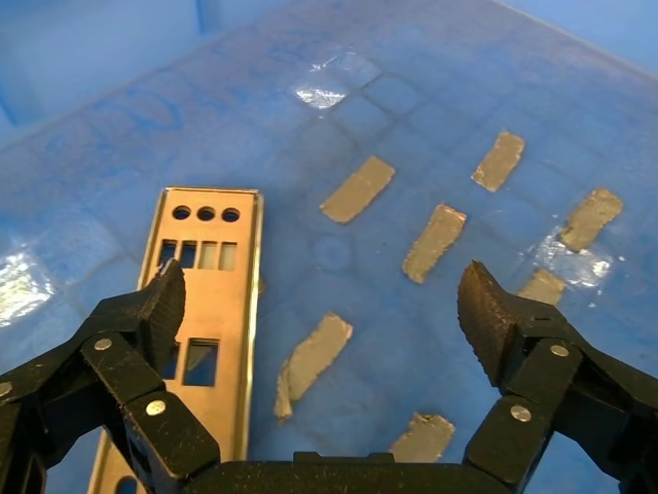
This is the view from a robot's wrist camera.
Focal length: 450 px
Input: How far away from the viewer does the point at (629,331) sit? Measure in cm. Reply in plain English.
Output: The camera depth at the point at (629,331) is 18.0 cm.
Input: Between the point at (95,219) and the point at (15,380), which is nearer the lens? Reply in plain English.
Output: Checking the point at (15,380) against the point at (95,219), the one with less depth is the point at (15,380).
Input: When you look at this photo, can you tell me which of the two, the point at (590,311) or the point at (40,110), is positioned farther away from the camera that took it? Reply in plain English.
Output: Comparing the point at (590,311) with the point at (40,110), the object at greater depth is the point at (40,110).
